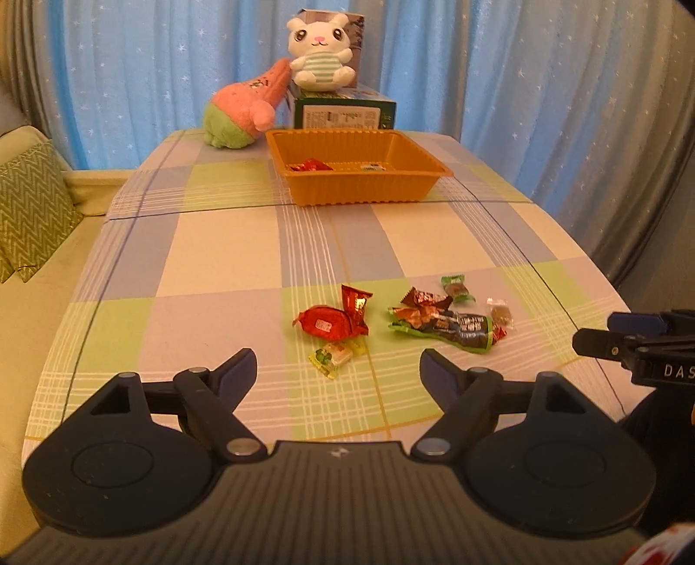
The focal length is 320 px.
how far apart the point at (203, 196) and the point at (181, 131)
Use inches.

15.5 in.

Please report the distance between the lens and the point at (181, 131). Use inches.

28.1 in.

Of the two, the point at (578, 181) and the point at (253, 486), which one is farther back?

The point at (578, 181).

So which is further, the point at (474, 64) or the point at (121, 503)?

The point at (474, 64).

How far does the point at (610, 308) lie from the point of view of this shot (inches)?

14.6 in.

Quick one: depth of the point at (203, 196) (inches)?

18.7 in.

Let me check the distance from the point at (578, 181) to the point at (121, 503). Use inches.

53.4 in.

